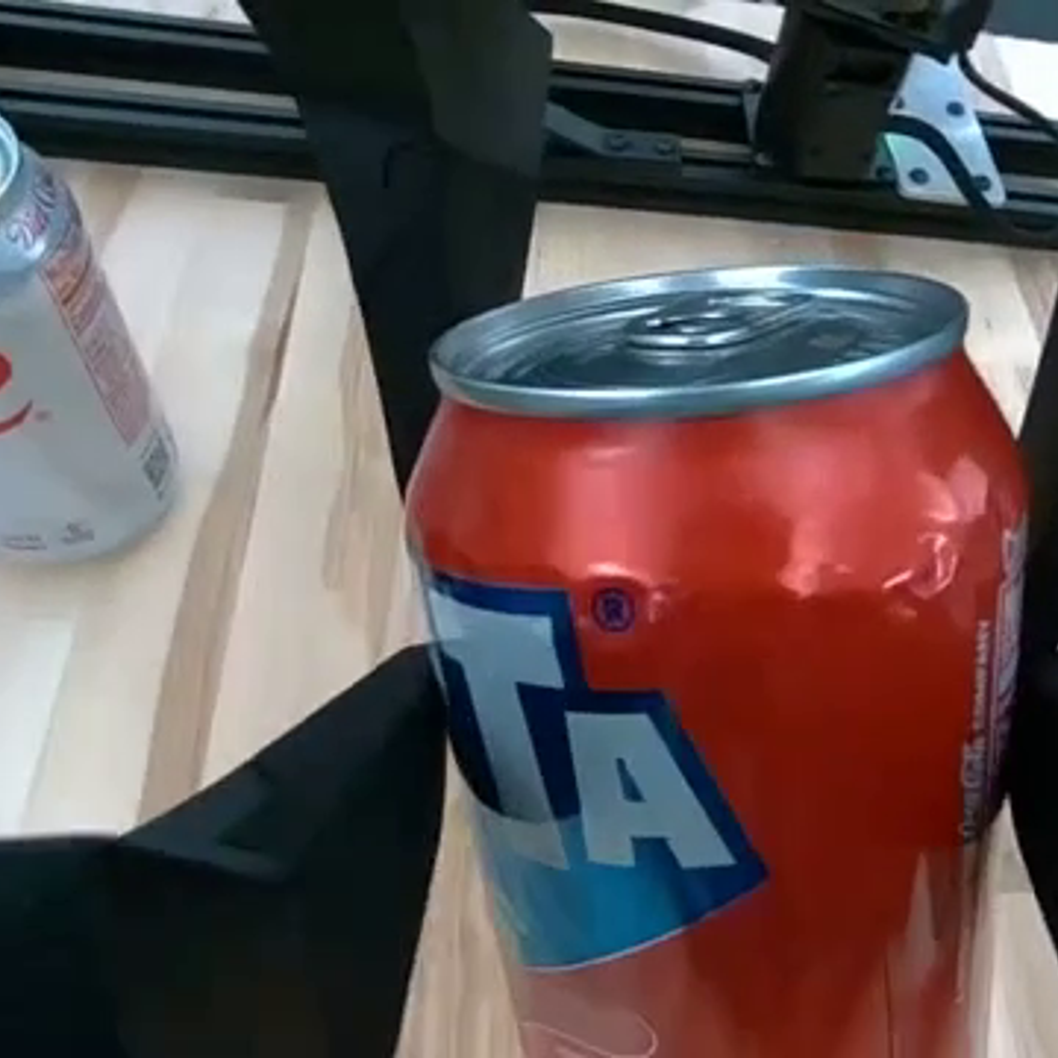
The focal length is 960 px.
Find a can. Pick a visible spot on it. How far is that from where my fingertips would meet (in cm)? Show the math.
Where the fingertips would meet: at (736, 697), depth: about 10.9 cm
Can: at (715, 498), depth: about 7.2 cm
Forward = object depth - fingertip depth = 7.2 - 10.9 = -3.7 cm
Right of the fingertips: about -0.5 cm
Down from the fingertips: about -2.1 cm
Straight-line distance = sqrt(forward^2 + right^2 + down^2) = sqrt((-3.7)^2 + (-0.5)^2 + (-2.1)^2) = 4.3 cm
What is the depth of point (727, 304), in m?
0.090
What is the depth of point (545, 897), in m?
0.088
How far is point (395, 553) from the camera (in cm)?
30.7
